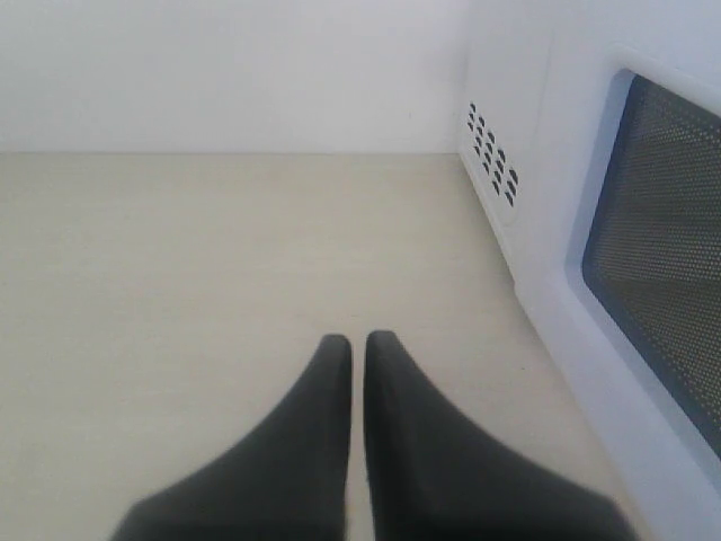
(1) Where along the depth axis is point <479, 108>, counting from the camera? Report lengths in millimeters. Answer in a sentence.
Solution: The depth of point <479, 108> is 540 millimeters.
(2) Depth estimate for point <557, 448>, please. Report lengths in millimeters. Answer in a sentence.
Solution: The distance between the lens and point <557, 448> is 311 millimeters.
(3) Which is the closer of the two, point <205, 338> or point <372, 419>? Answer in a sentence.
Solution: Of point <205, 338> and point <372, 419>, the one in front from the camera's view is point <372, 419>.
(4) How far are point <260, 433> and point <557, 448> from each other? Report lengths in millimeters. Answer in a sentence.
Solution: Between point <260, 433> and point <557, 448>, the distance is 280 millimeters.
